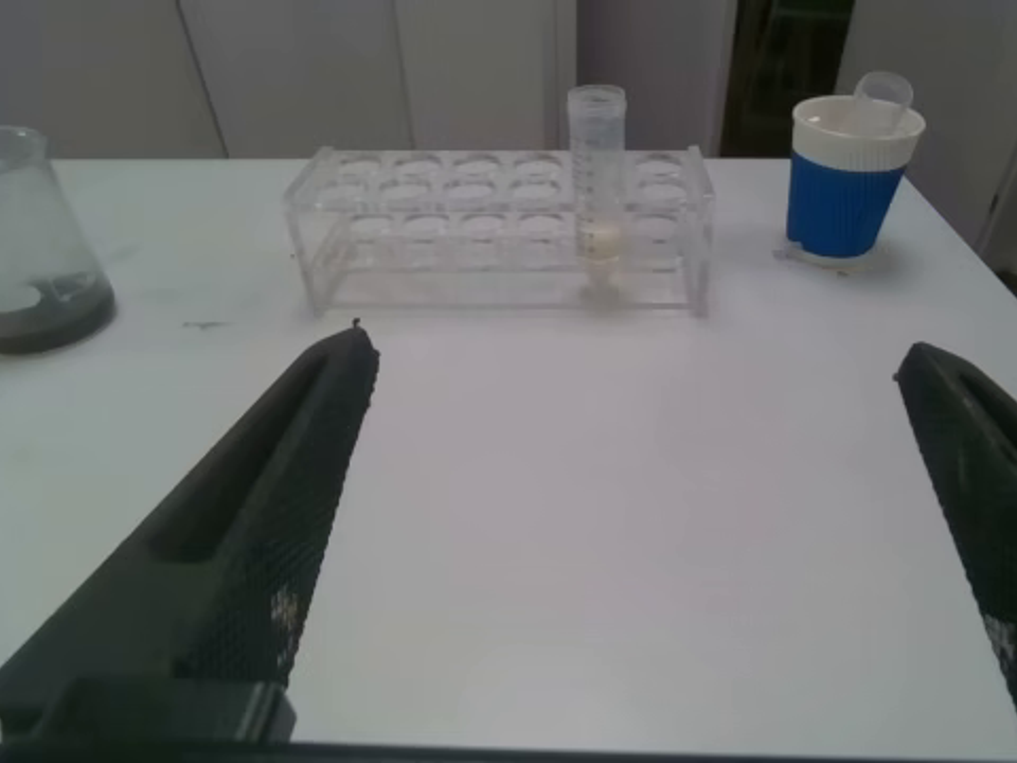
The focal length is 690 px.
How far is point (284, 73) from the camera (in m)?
1.30
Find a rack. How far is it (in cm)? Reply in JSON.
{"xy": [501, 223], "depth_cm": 39.2}
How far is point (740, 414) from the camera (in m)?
0.34
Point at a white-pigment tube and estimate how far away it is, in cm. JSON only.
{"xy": [596, 172], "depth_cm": 37.3}
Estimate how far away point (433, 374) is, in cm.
36.9
